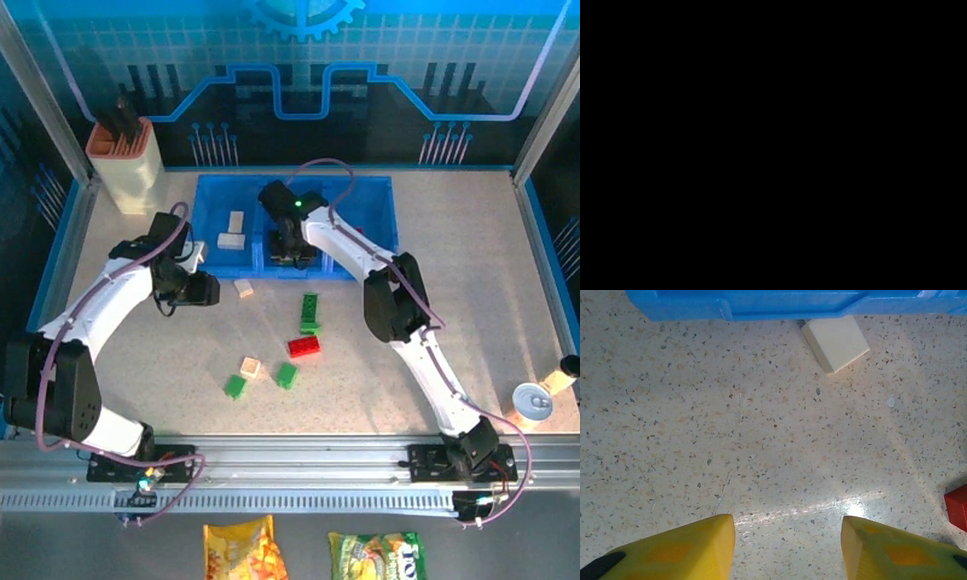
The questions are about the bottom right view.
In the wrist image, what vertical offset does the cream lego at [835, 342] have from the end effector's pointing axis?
Up 0.053m

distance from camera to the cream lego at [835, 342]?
0.168m

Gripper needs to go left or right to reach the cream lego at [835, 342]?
Right

